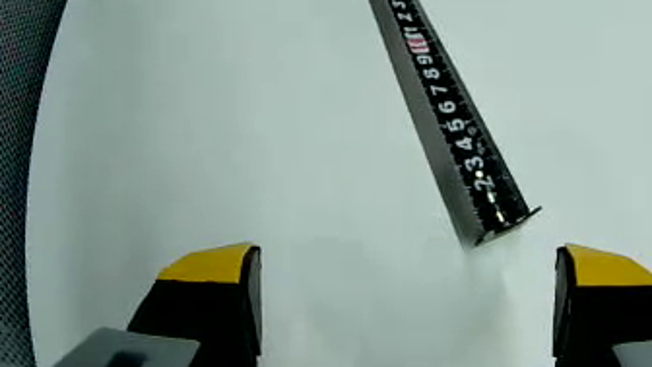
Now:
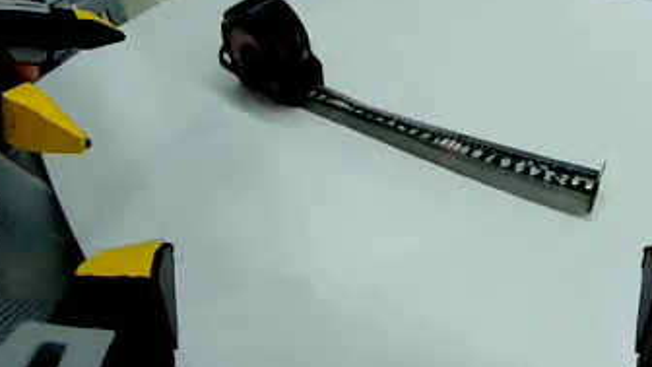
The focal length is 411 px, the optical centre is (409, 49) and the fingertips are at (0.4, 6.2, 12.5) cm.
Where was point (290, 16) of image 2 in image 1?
out of view
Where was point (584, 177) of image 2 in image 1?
[505, 204]
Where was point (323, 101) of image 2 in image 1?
out of view
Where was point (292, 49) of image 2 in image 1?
out of view
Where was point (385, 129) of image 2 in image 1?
out of view
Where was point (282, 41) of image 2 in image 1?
out of view
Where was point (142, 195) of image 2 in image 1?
out of view
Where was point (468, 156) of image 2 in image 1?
[420, 69]
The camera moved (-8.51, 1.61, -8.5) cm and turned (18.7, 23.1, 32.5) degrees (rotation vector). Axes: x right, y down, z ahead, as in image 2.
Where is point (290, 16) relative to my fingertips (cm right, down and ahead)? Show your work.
Match in image 1: out of view, so can't triangulate
Depth by eye ≈ 32.2 cm
Right of the camera ≈ -9.6 cm
Down from the camera ≈ -2.7 cm
From the fingertips = (right, down, depth) - fingertips = (-9.6, -2.7, 32.2) - (0.4, 6.2, 12.5) = (-10.0, -8.9, 19.7) cm
Between the fingers? no
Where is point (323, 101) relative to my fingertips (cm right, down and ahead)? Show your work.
Match in image 1: out of view, so can't triangulate
Depth by eye ≈ 32.6 cm
Right of the camera ≈ -7.0 cm
Down from the camera ≈ 4.2 cm
From the fingertips = (right, down, depth) - fingertips = (-7.0, 4.2, 32.6) - (0.4, 6.2, 12.5) = (-7.4, -2.0, 20.1) cm
Between the fingers? no
